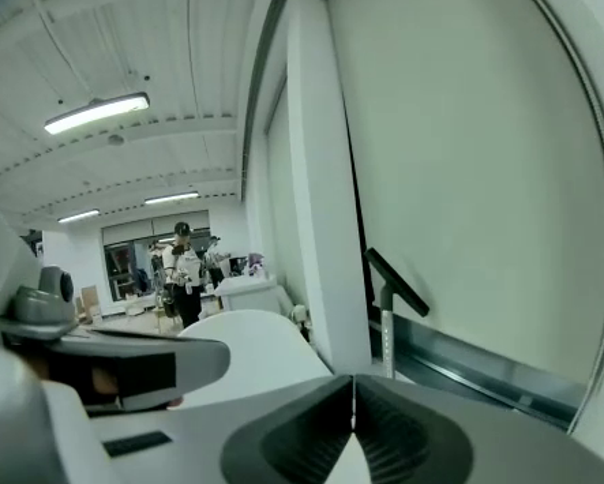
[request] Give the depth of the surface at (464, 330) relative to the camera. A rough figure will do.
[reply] The depth of the surface at (464, 330) is 0.38 m.
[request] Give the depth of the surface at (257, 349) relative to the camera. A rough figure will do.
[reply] The depth of the surface at (257, 349) is 1.11 m.
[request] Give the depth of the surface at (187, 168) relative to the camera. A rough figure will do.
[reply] The depth of the surface at (187, 168) is 3.99 m.
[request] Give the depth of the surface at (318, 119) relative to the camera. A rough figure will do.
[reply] The depth of the surface at (318, 119) is 0.83 m.
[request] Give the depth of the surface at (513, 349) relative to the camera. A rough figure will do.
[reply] The depth of the surface at (513, 349) is 0.25 m.
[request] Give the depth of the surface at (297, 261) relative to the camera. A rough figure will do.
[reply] The depth of the surface at (297, 261) is 1.62 m.
